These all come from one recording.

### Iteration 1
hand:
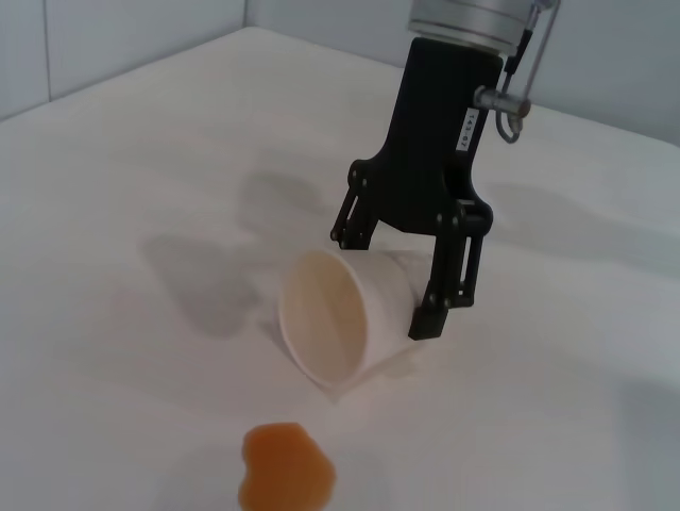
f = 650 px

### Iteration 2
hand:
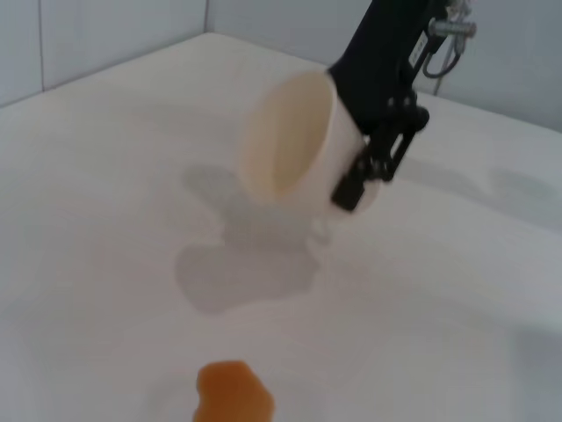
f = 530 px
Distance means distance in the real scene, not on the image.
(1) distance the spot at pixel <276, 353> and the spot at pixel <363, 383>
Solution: 5.6 centimeters
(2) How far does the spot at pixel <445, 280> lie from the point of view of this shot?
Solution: 43.4 centimeters
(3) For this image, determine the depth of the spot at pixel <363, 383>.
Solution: 32.8 centimeters
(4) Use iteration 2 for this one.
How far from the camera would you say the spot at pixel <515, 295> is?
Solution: 43.6 centimeters
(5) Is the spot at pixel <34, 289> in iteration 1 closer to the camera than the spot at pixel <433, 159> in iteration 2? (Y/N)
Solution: Y
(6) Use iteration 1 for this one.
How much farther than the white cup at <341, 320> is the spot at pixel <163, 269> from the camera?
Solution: 5.6 centimeters
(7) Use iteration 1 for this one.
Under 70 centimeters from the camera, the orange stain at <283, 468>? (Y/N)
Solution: Y
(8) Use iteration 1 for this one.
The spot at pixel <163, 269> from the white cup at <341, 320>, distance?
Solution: 12.9 centimeters
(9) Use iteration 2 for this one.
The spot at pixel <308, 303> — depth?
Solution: 38.0 centimeters
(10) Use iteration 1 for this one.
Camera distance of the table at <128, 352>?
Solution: 34.9 centimeters
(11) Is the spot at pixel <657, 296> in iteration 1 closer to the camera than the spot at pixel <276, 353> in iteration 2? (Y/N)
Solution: N
